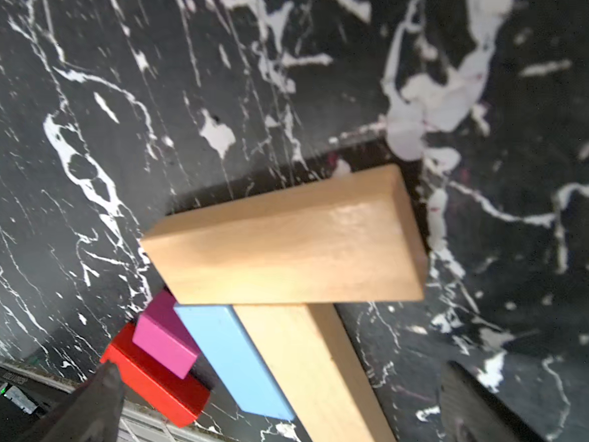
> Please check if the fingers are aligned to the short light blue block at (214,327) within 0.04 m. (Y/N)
Y
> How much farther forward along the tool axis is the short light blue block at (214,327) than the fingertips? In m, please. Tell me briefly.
About 0.03 m, forward only.
